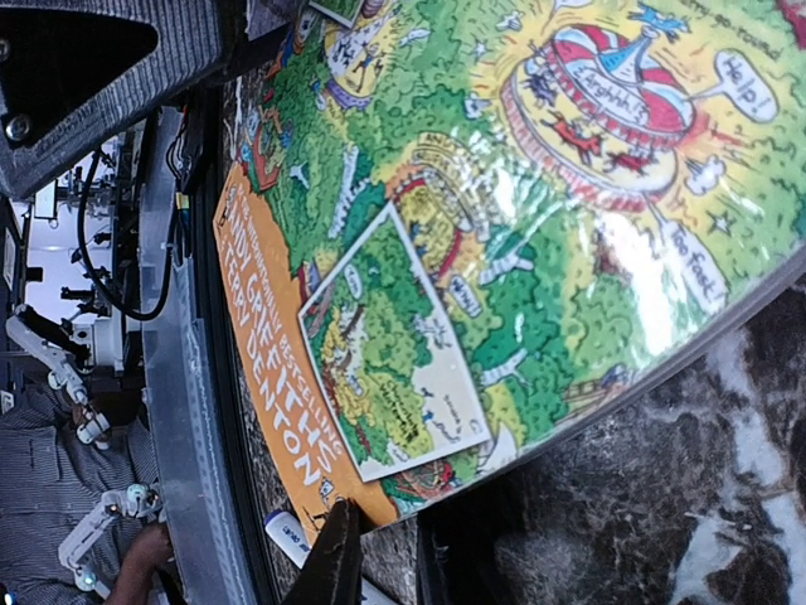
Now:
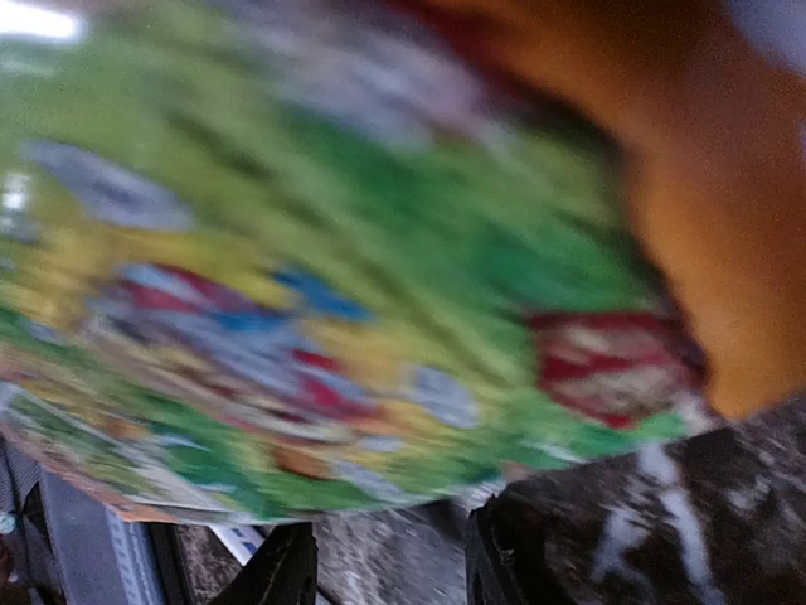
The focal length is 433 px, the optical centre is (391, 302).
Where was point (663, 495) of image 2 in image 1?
[766, 501]
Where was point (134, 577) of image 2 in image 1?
[231, 563]
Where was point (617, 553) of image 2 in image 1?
[701, 577]
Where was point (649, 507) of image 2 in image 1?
[746, 516]
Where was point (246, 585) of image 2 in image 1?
on the gripper
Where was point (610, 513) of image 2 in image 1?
[693, 522]
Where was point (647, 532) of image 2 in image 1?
[743, 551]
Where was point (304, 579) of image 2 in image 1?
on the gripper
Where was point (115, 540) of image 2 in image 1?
[216, 526]
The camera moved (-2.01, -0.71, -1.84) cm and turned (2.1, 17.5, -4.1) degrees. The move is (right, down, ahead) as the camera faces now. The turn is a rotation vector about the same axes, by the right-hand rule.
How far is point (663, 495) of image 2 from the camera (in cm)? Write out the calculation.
In image 1: (766, 501)
Lens distortion: too large to triangulate
Depth by eye ≈ 7.2 cm
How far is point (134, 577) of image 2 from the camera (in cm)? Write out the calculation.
In image 1: (231, 563)
Lens distortion: too large to triangulate
Depth by eye ≈ 21.8 cm
